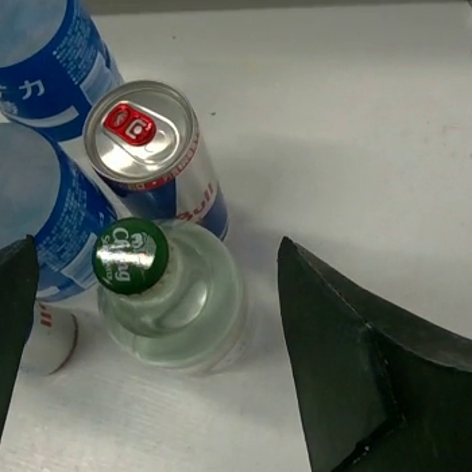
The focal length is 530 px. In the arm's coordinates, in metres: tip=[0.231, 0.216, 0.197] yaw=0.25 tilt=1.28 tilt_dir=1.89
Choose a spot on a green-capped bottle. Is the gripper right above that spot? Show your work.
Green-capped bottle: at (170, 294)
Where the gripper would land: (191, 291)
Offset right in the image ≈ -0.007 m
Offset up in the image ≈ -0.002 m
Image right, in the arm's axes = (cos(yaw), sin(yaw)) = (cos(0.25), sin(0.25)) = (0.969, 0.247)
Image up, in the arm's axes = (-sin(yaw), cos(yaw)) = (-0.247, 0.969)
Move = offset right × image right + offset up × image up = -0.007 × (0.969, 0.247) + (-0.002) × (-0.247, 0.969) = (-0.006, -0.004) m
Goal = tip + move = (0.231, 0.216) + (-0.006, -0.004) = (0.225, 0.212) m
Length of the move = √((-0.006)² + (-0.004)²) = 0.007 m
Lined up (within 0.02 m)? 0.007 < 0.02, so yes
